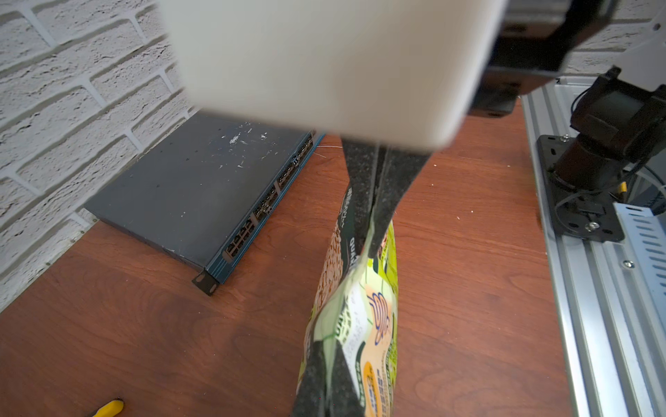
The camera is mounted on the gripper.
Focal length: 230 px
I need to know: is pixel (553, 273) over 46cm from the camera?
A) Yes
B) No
B) No
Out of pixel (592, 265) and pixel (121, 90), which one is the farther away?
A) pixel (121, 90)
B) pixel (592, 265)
A) pixel (121, 90)
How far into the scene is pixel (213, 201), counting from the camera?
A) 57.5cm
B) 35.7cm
B) 35.7cm
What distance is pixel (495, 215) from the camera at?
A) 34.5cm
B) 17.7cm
A) 34.5cm
